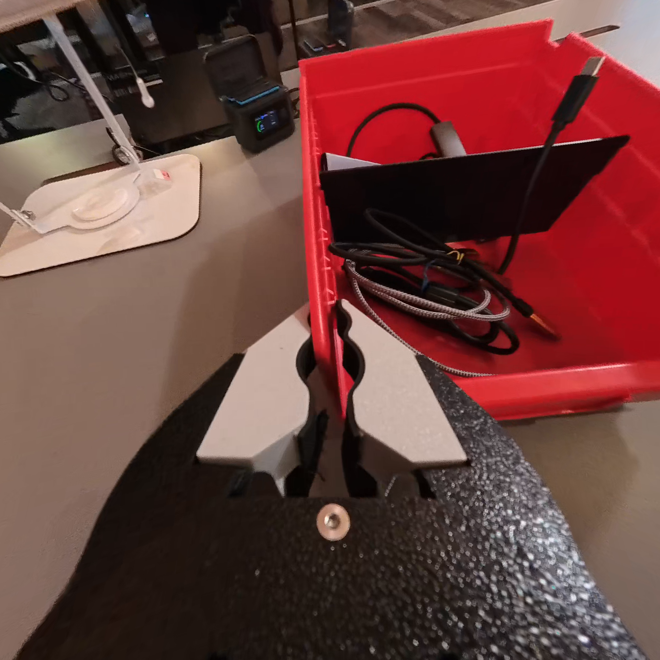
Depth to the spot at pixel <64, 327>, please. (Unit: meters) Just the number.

0.250

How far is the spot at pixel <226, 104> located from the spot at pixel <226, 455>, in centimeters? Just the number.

41.4

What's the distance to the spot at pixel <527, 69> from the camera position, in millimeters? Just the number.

237

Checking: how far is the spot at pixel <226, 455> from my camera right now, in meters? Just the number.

0.064

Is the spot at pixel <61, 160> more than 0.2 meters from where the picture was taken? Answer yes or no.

yes

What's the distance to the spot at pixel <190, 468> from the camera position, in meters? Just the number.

0.062

